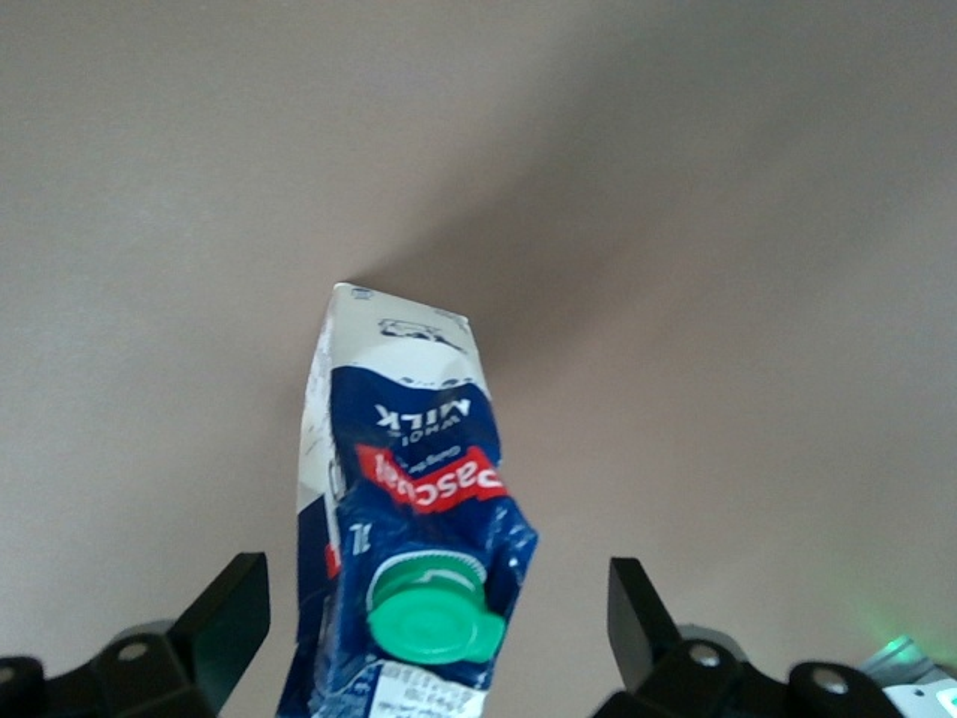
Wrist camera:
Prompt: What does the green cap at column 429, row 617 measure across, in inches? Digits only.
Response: 1.2

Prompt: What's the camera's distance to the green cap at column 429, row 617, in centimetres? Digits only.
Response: 15.1

